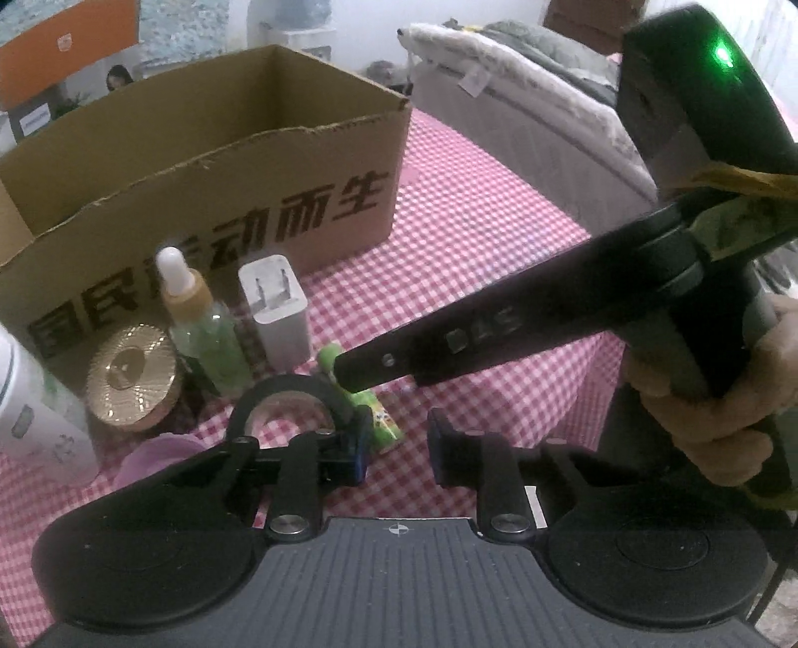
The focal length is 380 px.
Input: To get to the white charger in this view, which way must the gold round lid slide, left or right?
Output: right
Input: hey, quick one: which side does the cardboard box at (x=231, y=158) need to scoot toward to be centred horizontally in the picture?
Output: right
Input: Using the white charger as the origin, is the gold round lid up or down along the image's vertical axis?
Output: down
